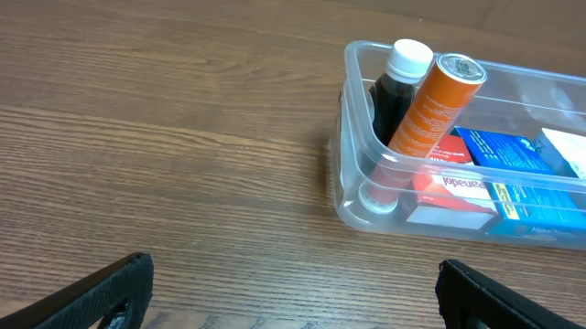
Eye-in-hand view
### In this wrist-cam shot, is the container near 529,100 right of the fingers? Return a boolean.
True

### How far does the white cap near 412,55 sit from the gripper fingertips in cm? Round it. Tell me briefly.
18 cm from the fingertips.

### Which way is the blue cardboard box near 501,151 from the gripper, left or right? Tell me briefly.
Right, judging by the image.

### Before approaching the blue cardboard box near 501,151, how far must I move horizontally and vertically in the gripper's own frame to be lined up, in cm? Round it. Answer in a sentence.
Go 20 cm to the right and 4 cm down.

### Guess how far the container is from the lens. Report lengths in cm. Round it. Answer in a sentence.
The camera is 28 cm from the container.

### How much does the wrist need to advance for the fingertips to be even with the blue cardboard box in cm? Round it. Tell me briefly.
19 cm.

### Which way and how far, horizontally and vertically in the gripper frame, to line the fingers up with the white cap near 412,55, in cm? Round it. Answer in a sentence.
To line the gripper up with the white cap near 412,55 in its own frame, it should move 8 cm to the right and 5 cm up.

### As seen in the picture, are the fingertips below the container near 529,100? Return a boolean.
True.

